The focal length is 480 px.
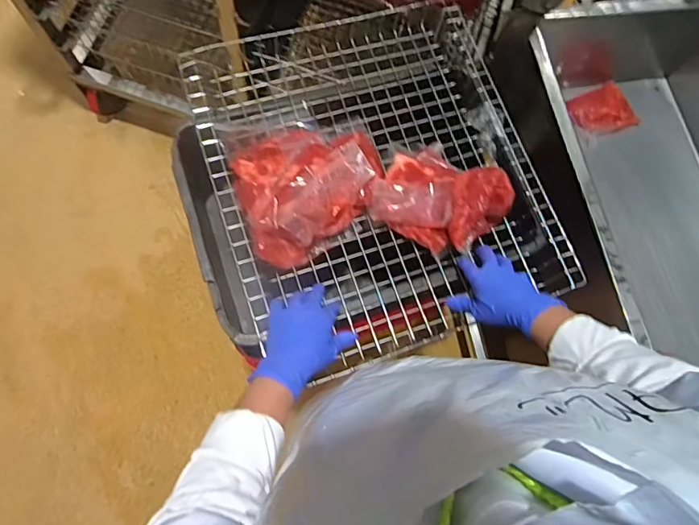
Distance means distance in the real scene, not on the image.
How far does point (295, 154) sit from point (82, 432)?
1047mm

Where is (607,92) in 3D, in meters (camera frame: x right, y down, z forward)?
(0.578, -0.381, 1.069)

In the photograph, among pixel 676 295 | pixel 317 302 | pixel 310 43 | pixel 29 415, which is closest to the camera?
pixel 317 302

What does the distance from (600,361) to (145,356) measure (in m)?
1.209

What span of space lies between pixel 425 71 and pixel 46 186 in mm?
1261

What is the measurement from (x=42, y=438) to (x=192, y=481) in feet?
3.594

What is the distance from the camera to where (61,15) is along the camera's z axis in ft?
3.791

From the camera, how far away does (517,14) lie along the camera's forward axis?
2.384 ft

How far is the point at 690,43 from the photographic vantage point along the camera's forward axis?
1.047 m

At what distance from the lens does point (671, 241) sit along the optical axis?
1.032 meters

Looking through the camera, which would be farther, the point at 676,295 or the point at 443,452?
the point at 676,295

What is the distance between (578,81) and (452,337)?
2.505ft

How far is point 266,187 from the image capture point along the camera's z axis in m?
0.643

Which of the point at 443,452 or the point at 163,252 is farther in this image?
the point at 163,252

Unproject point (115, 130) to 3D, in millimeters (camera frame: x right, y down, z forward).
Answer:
(-735, -416, 1501)

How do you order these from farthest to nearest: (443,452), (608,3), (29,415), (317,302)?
(29,415) > (608,3) > (317,302) > (443,452)

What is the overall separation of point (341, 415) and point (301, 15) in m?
1.079

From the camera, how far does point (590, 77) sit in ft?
3.462

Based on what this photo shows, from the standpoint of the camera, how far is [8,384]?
1.299 metres

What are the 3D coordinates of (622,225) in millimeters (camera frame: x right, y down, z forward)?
(593, -79, 1036)

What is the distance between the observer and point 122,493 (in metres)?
1.243

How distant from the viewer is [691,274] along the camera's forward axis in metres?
1.016

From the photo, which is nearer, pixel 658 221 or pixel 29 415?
pixel 658 221
